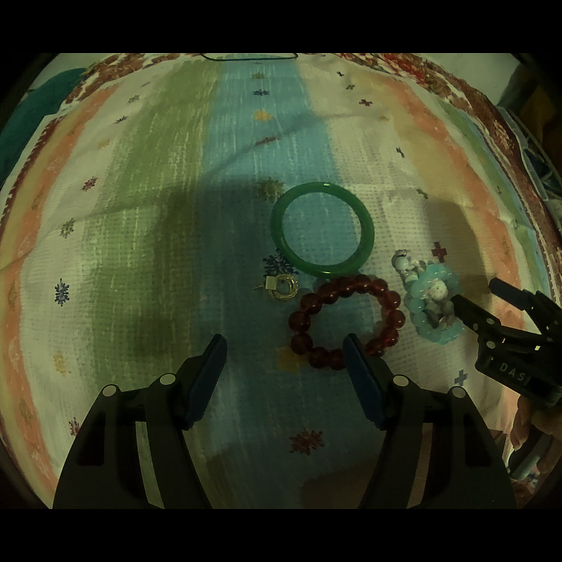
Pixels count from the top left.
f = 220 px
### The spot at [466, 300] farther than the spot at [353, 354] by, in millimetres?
29 millimeters

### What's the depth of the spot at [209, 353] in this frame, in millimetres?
93 millimeters

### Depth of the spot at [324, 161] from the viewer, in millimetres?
161 millimeters

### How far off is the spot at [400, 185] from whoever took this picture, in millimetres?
166 millimeters

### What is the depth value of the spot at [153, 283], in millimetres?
123 millimeters

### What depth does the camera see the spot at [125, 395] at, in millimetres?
63 millimeters

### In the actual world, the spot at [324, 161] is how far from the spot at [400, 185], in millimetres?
76 millimeters

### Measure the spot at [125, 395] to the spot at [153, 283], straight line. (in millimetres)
79 millimeters

